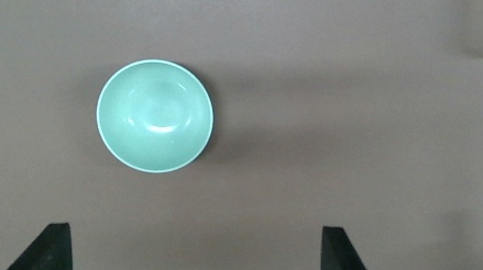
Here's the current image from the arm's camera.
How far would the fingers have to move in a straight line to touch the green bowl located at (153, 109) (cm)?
The gap between the jaw tips and the green bowl located at (153, 109) is about 38.6 centimeters.

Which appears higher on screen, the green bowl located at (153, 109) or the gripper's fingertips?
The green bowl located at (153, 109) is higher in the photo.

